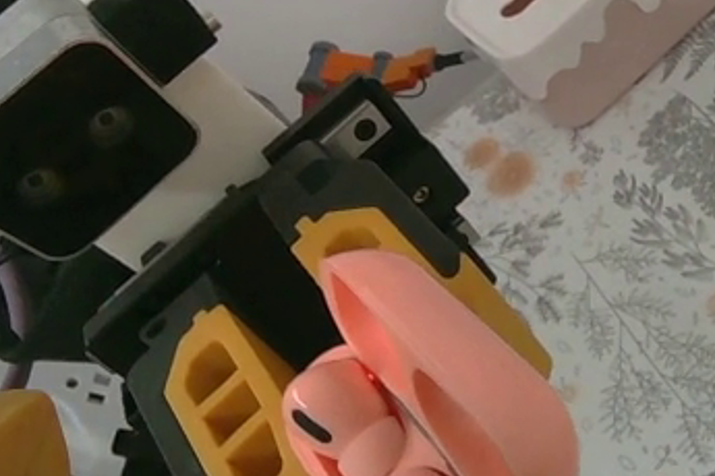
Is it true that the part of the pink case near (502, 427) is anywhere but the right half of the image? no
To set a cup down as far from the pink case near (502, 427) as possible, which side of the image should it go on, left or right? left
